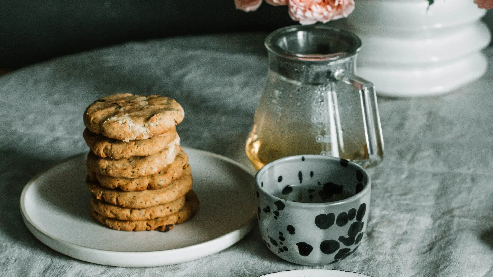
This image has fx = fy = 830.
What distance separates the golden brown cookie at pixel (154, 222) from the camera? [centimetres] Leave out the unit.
69
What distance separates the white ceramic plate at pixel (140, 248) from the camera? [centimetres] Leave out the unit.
67
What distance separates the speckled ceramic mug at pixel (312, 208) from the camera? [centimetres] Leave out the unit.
62
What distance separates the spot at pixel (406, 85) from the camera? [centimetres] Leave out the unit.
96
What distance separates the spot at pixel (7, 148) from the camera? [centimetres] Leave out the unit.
86
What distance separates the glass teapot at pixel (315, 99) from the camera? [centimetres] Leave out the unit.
75
